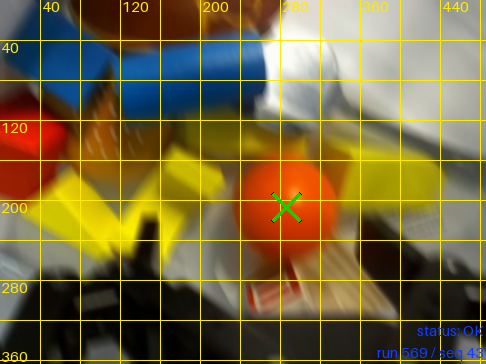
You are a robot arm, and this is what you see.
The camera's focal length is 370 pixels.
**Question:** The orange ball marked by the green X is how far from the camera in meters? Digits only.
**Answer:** 0.161

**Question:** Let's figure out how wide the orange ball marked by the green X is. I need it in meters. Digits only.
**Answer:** 0.048

